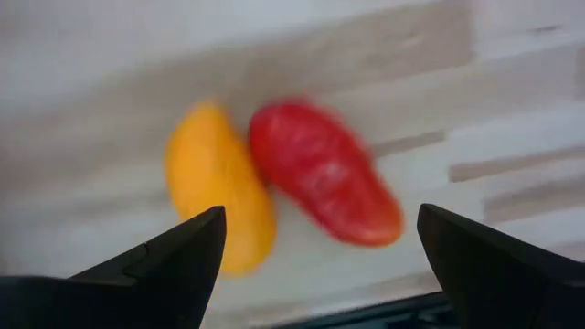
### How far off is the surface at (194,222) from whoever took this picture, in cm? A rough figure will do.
9

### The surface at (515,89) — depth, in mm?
216

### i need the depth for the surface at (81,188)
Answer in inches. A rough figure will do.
9

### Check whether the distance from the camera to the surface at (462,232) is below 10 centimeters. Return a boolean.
true

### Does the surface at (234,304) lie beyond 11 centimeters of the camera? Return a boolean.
true

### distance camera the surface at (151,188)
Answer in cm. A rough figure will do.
23

